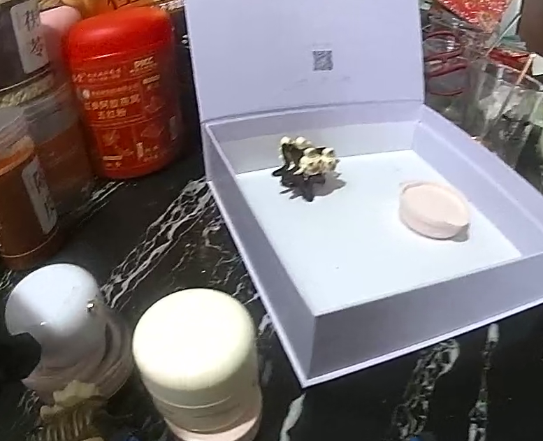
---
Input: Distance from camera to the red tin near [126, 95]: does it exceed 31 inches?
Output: No.
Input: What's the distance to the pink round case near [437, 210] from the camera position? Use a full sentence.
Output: Measured from the camera, the pink round case near [437, 210] is 12.8 inches away.
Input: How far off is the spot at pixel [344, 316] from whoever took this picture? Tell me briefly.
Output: The spot at pixel [344, 316] sits 7.9 inches from the camera.
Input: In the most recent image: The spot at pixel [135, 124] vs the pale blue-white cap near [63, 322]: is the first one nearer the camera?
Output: No.
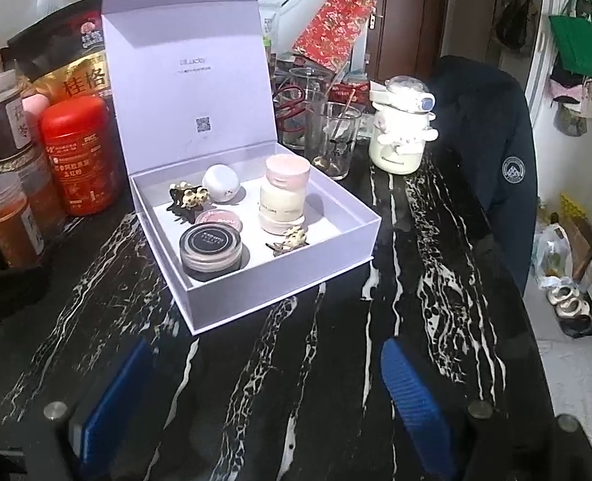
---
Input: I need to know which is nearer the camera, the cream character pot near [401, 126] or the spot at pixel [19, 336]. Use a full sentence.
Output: The cream character pot near [401, 126] and the spot at pixel [19, 336] differ in depth, and the closer of them is the spot at pixel [19, 336].
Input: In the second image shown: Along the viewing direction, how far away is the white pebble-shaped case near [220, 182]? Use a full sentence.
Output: Along the camera's viewing axis, the white pebble-shaped case near [220, 182] is 17.2 inches out.
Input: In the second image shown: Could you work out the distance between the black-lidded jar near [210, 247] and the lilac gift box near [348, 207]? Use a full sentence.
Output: Measured in 3D, the distance from the black-lidded jar near [210, 247] to the lilac gift box near [348, 207] is 6.9 inches.
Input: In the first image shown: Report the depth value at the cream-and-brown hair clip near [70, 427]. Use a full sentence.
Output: The camera is separated from the cream-and-brown hair clip near [70, 427] by 6.5 inches.
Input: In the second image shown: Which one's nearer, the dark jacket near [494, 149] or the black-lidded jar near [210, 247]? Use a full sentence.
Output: The dark jacket near [494, 149] and the black-lidded jar near [210, 247] differ in depth, and the closer of them is the black-lidded jar.
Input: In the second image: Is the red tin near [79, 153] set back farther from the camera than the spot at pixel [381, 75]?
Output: No.
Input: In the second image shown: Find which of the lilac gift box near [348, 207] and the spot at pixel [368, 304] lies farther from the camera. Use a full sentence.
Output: Comparing the lilac gift box near [348, 207] with the spot at pixel [368, 304], the object at greater depth is the lilac gift box near [348, 207].
